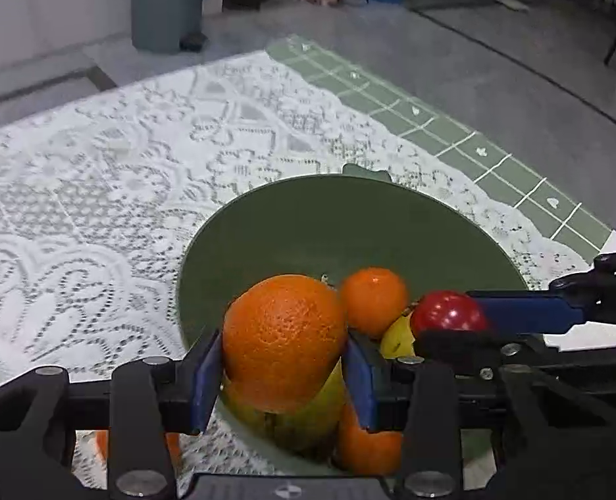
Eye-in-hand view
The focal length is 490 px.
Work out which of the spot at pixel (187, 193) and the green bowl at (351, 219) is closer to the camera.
The green bowl at (351, 219) is in front.

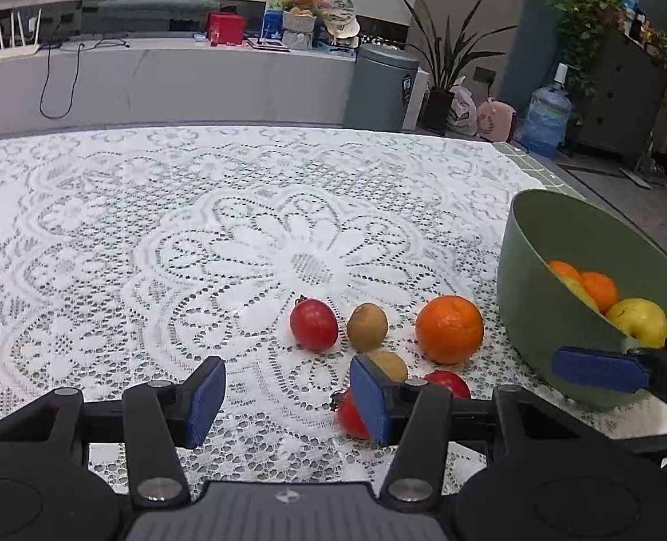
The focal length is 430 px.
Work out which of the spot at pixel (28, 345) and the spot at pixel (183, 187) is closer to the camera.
The spot at pixel (28, 345) is in front.

